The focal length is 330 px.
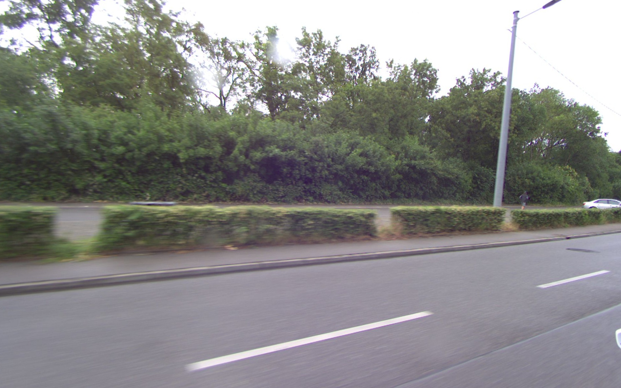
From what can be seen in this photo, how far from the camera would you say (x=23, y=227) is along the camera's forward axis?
5943 mm

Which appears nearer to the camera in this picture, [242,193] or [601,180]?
[242,193]

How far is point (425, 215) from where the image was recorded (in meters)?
11.5

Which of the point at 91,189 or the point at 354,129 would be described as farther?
the point at 354,129

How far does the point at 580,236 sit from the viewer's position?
13.7 meters

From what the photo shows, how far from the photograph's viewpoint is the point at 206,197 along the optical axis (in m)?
24.6

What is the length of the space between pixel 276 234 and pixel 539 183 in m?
52.9

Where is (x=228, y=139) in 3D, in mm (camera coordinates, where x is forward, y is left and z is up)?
(24608, 6010, 3879)

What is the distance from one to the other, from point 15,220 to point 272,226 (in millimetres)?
5041

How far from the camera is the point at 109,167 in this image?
21015 millimetres

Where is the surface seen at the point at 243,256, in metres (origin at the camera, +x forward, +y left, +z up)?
(7.65, 1.55, -1.39)

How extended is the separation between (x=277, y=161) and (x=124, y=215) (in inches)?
781

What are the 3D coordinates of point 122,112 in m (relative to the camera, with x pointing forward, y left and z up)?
(23.13, 13.02, 5.43)

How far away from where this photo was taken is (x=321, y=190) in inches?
1131

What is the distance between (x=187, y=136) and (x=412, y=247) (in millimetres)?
18735

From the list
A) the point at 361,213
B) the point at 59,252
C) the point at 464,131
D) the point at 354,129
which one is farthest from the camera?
the point at 464,131

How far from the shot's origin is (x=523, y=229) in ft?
46.8

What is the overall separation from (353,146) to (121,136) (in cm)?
1878

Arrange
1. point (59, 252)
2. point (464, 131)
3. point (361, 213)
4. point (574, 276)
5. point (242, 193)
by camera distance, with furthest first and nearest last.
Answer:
point (464, 131) > point (242, 193) > point (361, 213) > point (574, 276) > point (59, 252)

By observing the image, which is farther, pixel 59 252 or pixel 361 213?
pixel 361 213

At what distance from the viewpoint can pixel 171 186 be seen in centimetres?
2280

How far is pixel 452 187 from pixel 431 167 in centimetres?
683

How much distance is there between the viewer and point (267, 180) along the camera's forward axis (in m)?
29.8
